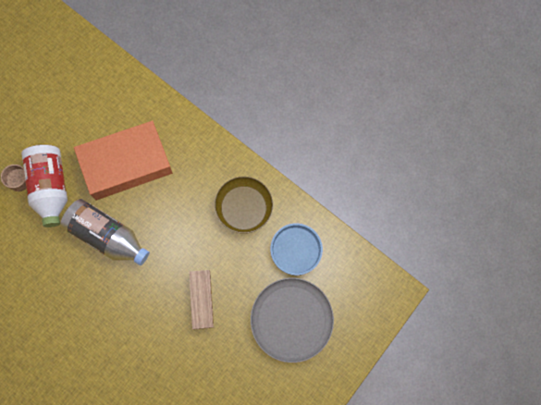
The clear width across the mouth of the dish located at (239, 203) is 109 mm.
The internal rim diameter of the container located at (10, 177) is 42 mm.
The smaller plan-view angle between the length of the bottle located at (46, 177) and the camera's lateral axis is 78°.
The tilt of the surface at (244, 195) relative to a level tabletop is 0°.
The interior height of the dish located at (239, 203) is 26 mm.
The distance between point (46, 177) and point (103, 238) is 153 mm.
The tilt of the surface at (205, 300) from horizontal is 1°.
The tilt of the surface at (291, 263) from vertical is 90°.
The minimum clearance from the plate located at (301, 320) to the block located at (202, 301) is 68 mm.
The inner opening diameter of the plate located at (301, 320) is 151 mm.
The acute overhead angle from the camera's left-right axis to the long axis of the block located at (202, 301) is 85°.
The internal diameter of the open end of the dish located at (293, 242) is 93 mm.
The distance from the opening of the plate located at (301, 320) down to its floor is 15 mm.
